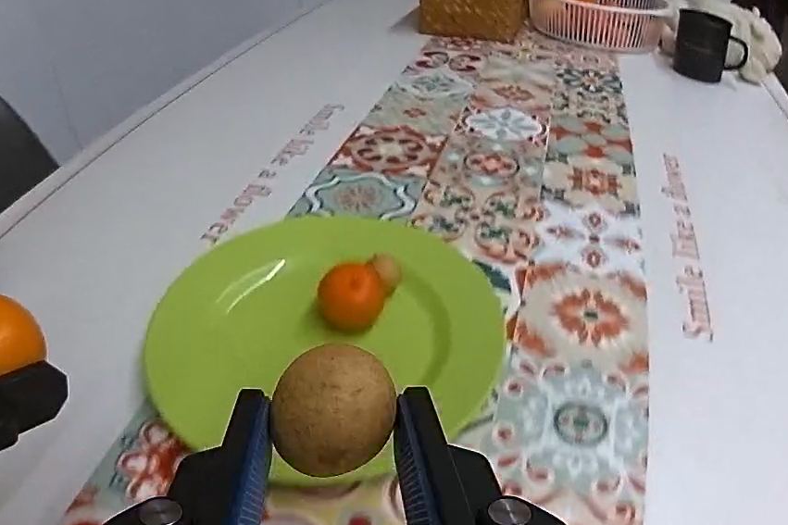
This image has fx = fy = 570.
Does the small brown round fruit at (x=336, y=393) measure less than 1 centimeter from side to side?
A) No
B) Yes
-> A
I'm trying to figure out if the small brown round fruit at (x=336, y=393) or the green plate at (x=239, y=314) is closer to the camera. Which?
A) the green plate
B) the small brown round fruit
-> B
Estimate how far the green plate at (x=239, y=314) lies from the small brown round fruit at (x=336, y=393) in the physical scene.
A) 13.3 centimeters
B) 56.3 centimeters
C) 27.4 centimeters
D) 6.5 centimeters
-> C
